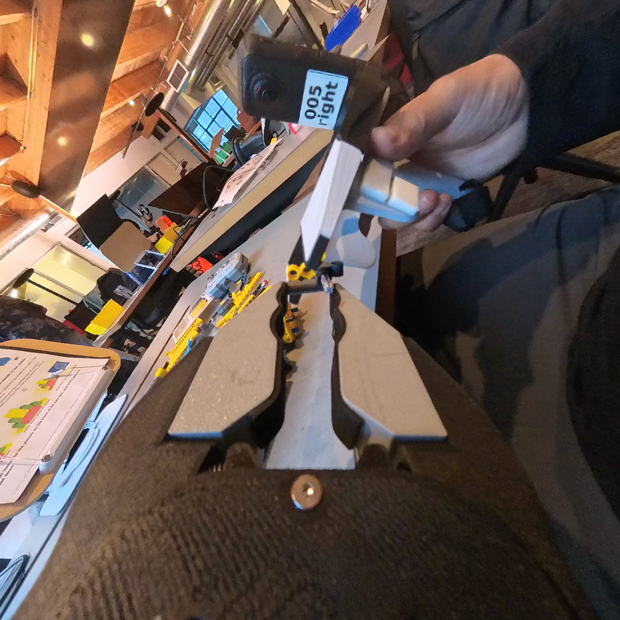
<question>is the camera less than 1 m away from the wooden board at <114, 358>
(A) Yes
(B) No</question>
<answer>A</answer>
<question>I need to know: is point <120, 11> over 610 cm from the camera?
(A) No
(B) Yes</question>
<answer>A</answer>
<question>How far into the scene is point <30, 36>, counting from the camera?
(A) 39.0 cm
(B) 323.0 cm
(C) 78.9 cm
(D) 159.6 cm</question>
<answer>B</answer>
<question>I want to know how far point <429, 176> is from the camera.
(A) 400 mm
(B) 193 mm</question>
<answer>B</answer>
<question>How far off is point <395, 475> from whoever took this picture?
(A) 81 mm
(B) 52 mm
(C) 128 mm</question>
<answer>B</answer>
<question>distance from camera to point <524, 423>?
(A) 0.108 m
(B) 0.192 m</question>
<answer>B</answer>
